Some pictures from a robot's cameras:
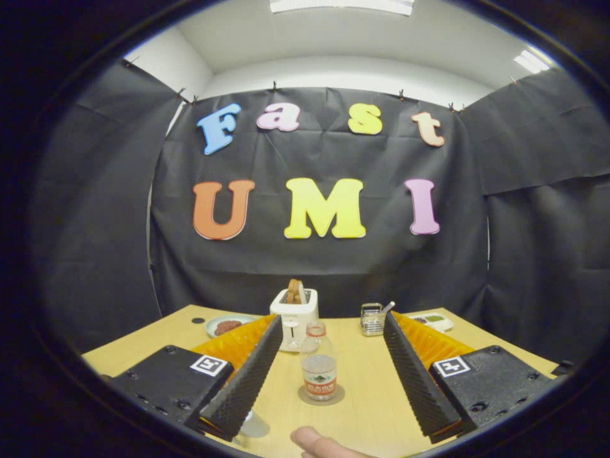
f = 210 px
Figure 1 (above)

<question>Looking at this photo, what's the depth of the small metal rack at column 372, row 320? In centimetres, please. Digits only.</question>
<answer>54.9</answer>
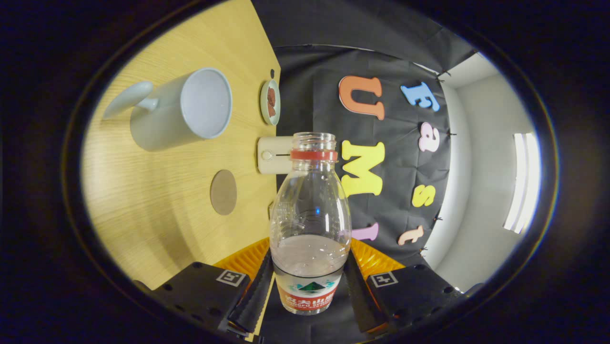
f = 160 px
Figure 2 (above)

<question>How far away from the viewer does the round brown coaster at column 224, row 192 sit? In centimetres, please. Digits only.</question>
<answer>26.4</answer>
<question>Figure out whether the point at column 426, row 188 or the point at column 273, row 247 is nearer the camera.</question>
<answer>point at column 273, row 247</answer>
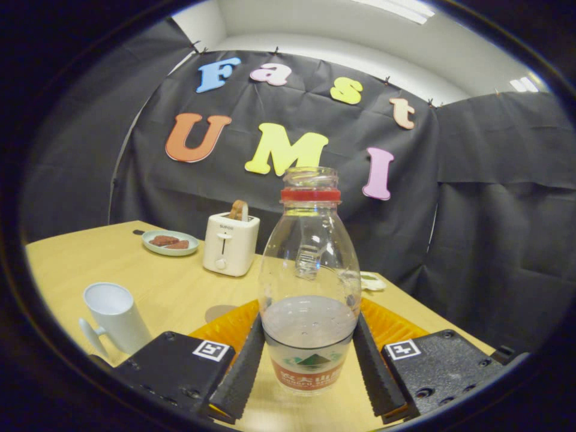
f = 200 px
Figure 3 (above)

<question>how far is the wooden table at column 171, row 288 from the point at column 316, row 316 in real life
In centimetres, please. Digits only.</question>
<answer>36.1</answer>
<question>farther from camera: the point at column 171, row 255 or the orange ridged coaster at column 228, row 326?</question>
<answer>point at column 171, row 255</answer>
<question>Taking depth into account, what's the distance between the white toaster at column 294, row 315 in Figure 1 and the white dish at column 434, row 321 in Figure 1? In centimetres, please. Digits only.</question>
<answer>47.3</answer>
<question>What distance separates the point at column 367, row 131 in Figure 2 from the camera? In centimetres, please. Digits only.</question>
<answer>80.9</answer>
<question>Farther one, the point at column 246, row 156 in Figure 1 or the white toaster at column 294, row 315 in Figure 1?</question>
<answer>point at column 246, row 156 in Figure 1</answer>
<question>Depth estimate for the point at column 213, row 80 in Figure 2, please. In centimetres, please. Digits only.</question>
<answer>8.9</answer>
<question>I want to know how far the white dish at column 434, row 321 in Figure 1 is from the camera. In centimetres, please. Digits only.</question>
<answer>53.4</answer>
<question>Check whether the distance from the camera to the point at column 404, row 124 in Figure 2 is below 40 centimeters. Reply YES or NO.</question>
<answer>NO</answer>
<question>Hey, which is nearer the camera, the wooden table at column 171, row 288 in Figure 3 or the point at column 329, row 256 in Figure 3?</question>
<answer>point at column 329, row 256 in Figure 3</answer>
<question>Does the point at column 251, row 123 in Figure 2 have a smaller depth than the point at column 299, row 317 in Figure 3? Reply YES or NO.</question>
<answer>NO</answer>
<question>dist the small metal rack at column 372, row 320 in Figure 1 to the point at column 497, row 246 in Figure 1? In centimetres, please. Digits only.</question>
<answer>81.8</answer>
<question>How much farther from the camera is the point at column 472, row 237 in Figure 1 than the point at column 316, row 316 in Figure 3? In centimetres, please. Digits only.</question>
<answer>71.4</answer>
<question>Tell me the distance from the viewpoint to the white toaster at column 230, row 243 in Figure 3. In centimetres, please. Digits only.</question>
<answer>45.9</answer>
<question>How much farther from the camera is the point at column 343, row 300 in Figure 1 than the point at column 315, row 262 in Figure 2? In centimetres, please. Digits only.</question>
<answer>71.3</answer>
